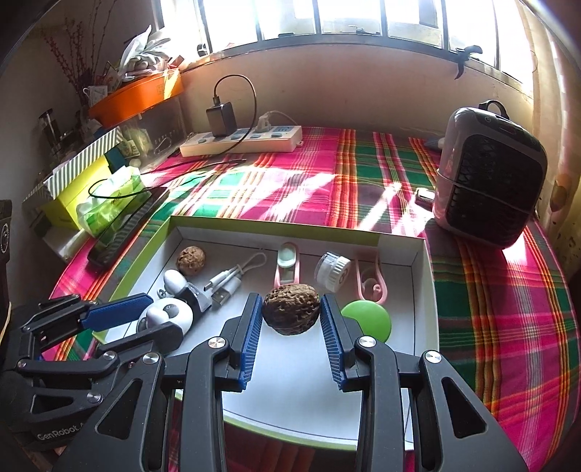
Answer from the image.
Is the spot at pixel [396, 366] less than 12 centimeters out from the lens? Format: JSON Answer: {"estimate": true}
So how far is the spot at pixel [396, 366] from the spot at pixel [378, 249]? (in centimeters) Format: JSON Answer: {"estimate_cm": 11.7}
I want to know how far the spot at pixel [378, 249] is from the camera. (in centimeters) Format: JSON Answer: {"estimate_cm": 16.7}
